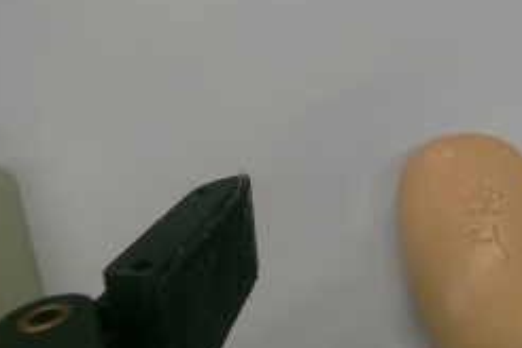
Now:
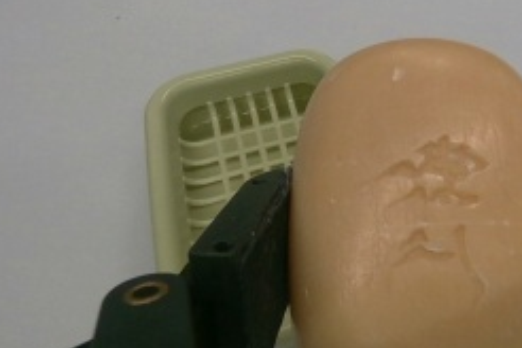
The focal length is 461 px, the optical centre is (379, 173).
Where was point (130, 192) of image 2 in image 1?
out of view
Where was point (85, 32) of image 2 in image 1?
out of view
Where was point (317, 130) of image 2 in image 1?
moved
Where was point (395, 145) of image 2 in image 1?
moved
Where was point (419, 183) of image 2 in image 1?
moved
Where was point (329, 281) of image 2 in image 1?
moved
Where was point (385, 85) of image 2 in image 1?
moved
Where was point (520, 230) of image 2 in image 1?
moved
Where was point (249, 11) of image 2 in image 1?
out of view
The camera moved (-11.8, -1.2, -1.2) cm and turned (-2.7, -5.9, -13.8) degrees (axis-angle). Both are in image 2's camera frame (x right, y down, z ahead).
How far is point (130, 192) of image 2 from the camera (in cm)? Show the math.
In image 1: out of view, so can't triangulate
Depth ≈ 20.2 cm
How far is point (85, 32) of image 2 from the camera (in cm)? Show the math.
In image 1: out of view, so can't triangulate
Depth ≈ 25.2 cm
